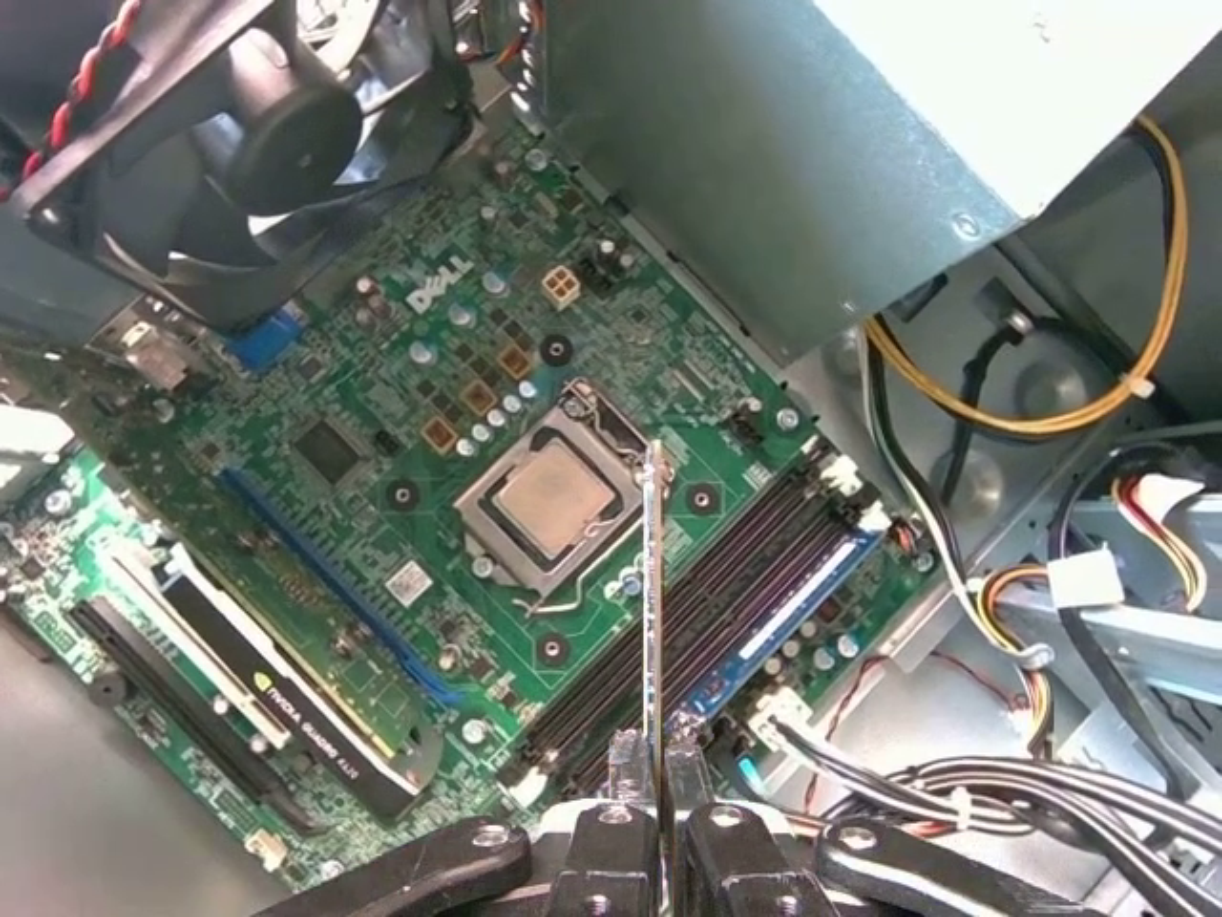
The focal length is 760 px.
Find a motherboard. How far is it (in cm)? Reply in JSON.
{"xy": [333, 553], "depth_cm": 26.5}
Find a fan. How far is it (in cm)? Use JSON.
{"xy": [235, 163], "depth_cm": 16.1}
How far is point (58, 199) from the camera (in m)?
0.127
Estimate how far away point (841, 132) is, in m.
0.162
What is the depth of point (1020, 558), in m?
0.290
